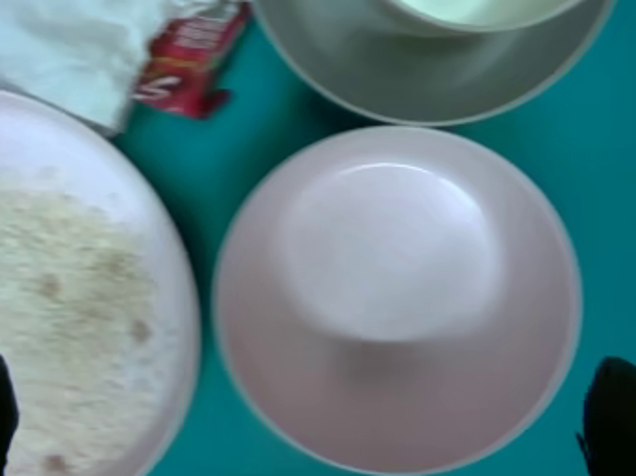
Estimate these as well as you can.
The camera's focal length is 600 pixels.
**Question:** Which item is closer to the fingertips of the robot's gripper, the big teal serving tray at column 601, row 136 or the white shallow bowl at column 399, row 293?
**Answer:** white shallow bowl

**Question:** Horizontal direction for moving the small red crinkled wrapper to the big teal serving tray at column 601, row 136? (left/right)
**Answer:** right

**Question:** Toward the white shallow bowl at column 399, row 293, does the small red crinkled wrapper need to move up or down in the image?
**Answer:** down

